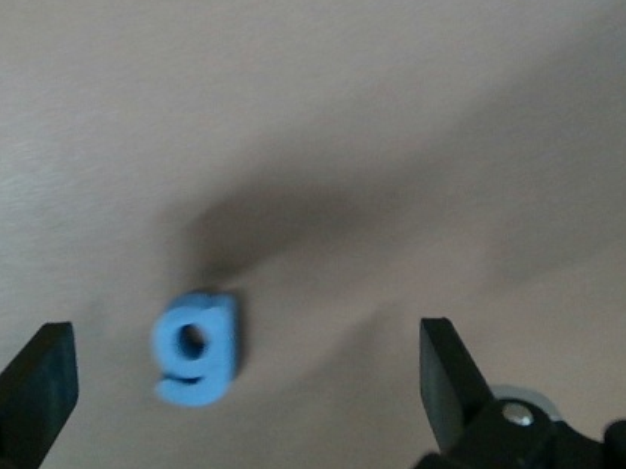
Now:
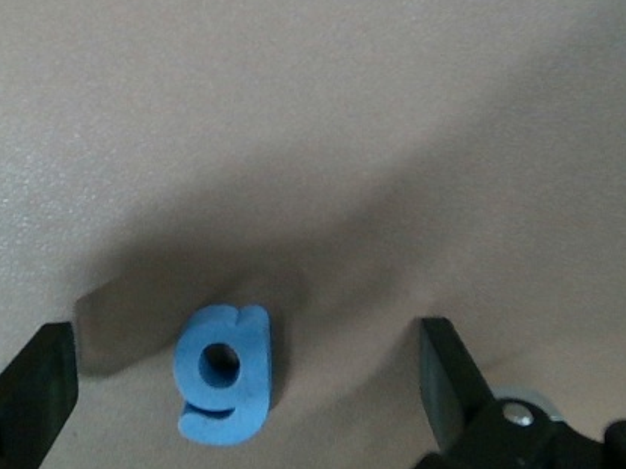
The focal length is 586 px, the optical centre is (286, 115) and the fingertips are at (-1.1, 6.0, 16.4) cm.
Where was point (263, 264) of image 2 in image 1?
[247, 257]
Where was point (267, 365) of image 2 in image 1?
[234, 341]
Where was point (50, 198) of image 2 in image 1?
[65, 200]
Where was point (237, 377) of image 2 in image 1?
[208, 351]
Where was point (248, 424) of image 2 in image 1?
[215, 389]
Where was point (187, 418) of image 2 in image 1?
[164, 384]
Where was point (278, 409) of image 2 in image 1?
[242, 378]
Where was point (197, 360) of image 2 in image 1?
[174, 337]
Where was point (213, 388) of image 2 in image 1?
[187, 359]
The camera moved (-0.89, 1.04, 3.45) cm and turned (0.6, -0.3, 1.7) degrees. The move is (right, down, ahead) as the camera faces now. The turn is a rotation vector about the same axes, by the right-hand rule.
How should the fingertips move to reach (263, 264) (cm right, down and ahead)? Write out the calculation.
Same point in image 1: (247, 257)
Lens distortion: small
Without the rotation = (247, 257) rotated by (-0.6, 0.3, -1.7) degrees = (254, 265)
Parallax in x = 254 - 263 = -9 px, too small to triangulate
Depth by eye ≈ 14.9 cm
Right of the camera = (x - centre x) * depth / focal length = (263 - 286) * 14.9 / 586 = -0.6 cm
Down from the camera = (y - centre y) * depth / focal length = (264 - 115) * 14.9 / 586 = 3.8 cm
Offset = (right, down, depth) - fingertips = (-0.6, 3.8, 14.9) - (-1.1, 6.0, 16.4) = (0.5, -2.2, -1.5) cm
Between the fingers? no
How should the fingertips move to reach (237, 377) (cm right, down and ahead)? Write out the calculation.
Same point in image 1: (208, 351)
Lens distortion: small
Without the rotation = (208, 351) rotated by (-0.6, 0.3, -1.7) degrees = (218, 360)
Parallax in x = 218 - 237 = -19 px
Pixels from centre = 218 - 286 = -68 px
Depth = (focal length * move right - pixels from centre * move ahead) / parallax = (586 * (-0.89) - (-68) * 3.45) / (-19) = (-521.54 - (-234.6)) / (-19) = -286.94 / (-19) = 15.1 cm
Right of the camera = (x - centre x) * depth / focal length = (237 - 286) * 15.1 / 586 = -1.3 cm
Down from the camera = (y - centre y) * depth / focal length = (377 - 115) * 15.1 / 586 = 6.8 cm
Offset = (right, down, depth) - fingertips = (-1.3, 6.8, 15.1) - (-1.1, 6.0, 16.4) = (-0.2, 0.8, -1.3) cm
Between the fingers? yes
